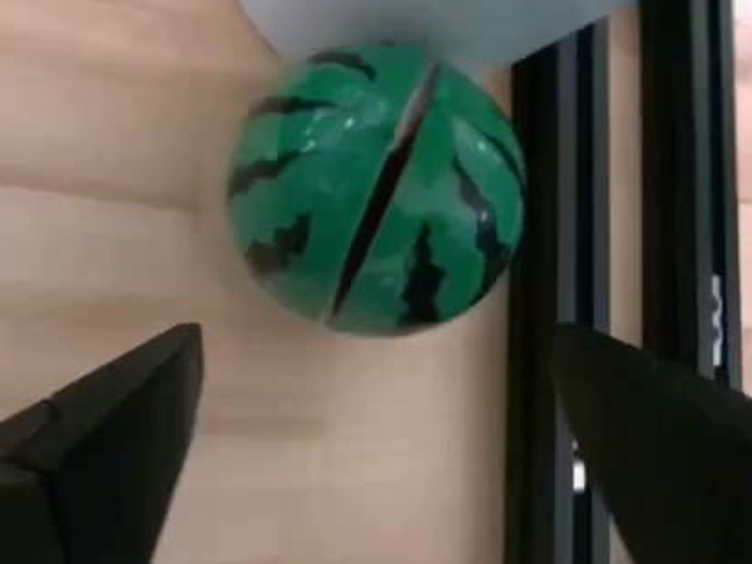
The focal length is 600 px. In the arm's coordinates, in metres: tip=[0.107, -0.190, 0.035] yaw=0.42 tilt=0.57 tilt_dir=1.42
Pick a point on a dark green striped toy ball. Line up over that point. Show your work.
Dark green striped toy ball: at (373, 187)
Spot straight below the gripper: (363, 344)
Error right in the image ≈ -0.006 m
Error up in the image ≈ 0.028 m
Image right, in the arm's axes = (cos(yaw), sin(yaw)) = (cos(0.42), sin(0.42)) = (0.913, 0.408)
Image up, in the arm's axes = (-sin(yaw), cos(yaw)) = (-0.408, 0.913)
Move = error right · image right + error up · image up = -0.006 · (0.913, 0.408) + 0.028 · (-0.408, 0.913) = (-0.017, 0.023) m
Target = tip + move = (0.107, -0.190) + (-0.017, 0.023) = (0.090, -0.167) m
Distance to move = √((-0.017)² + 0.023²) = 0.029 m
Already lined up (within 0.02 m)? 0.029 ≥ 0.02, so no
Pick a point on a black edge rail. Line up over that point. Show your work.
Black edge rail: at (555, 280)
Spot straight below the gripper: (363, 344)
Error right in the image ≈ 0.063 m
Error up in the image ≈ 0.014 m
Image right, in the arm's axes = (cos(yaw), sin(yaw)) = (cos(0.42), sin(0.42)) = (0.913, 0.408)
Image up, in the arm's axes = (-sin(yaw), cos(yaw)) = (-0.408, 0.913)
Move = error right · image right + error up · image up = 0.063 · (0.913, 0.408) + 0.014 · (-0.408, 0.913) = (0.052, 0.038) m
Target = tip + move = (0.107, -0.190) + (0.052, 0.038) = (0.159, -0.152) m
Distance to move = √(0.052² + 0.038²) = 0.064 m
Already lined up (within 0.02 m)? 0.064 ≥ 0.02, so no
